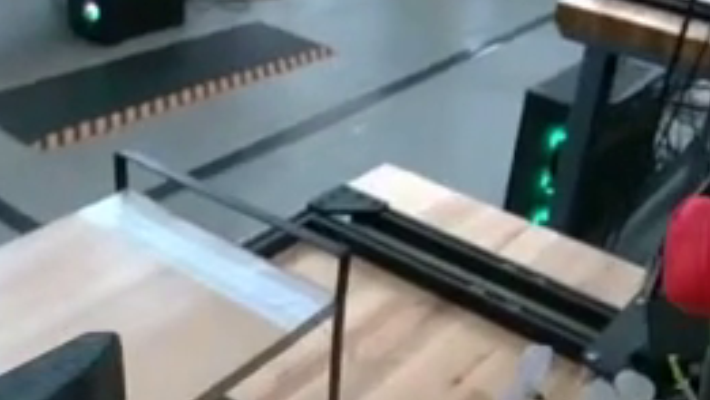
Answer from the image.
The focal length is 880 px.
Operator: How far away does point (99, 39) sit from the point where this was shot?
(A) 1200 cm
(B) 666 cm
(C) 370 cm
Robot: C
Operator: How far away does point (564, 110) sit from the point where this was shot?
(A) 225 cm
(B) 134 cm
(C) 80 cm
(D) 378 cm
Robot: A
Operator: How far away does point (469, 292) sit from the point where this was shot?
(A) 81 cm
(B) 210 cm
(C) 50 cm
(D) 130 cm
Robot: A
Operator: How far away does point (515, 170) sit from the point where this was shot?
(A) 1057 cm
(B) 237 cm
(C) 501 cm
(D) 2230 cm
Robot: B
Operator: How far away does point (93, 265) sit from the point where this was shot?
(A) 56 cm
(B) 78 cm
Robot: A
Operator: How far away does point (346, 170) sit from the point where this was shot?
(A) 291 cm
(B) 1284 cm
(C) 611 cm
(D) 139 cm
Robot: A
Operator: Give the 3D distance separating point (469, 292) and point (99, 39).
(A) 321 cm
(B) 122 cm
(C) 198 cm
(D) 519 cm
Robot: A
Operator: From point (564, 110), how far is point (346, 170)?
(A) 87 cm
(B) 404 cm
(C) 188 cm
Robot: A
